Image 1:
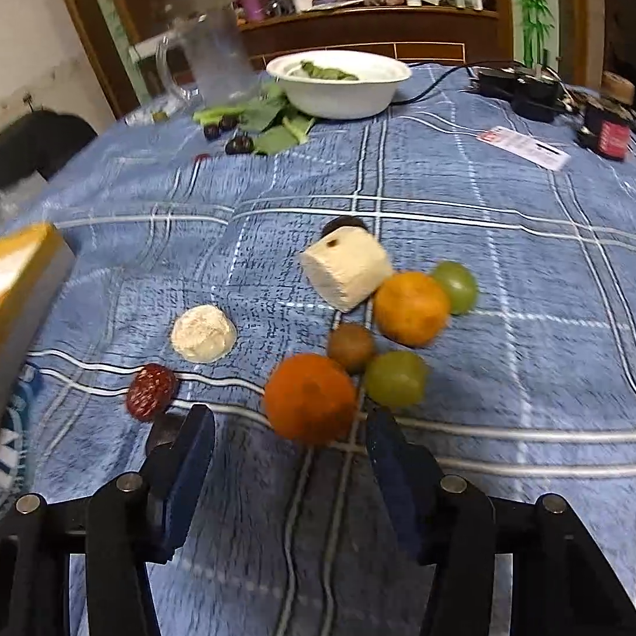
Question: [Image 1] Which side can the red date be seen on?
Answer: left

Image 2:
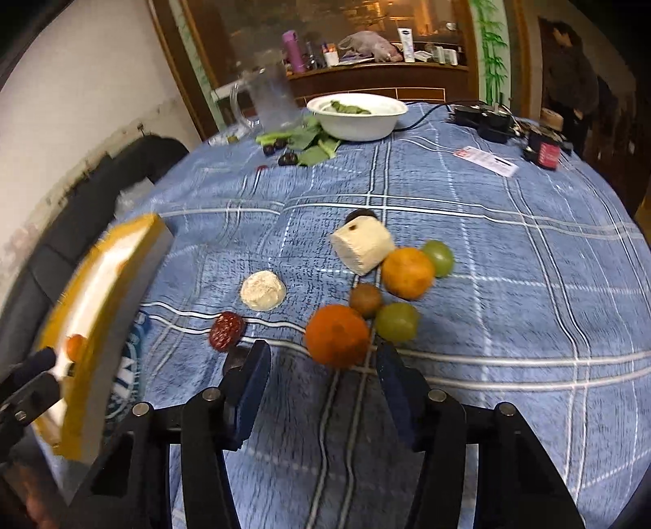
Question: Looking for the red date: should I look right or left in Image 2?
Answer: left

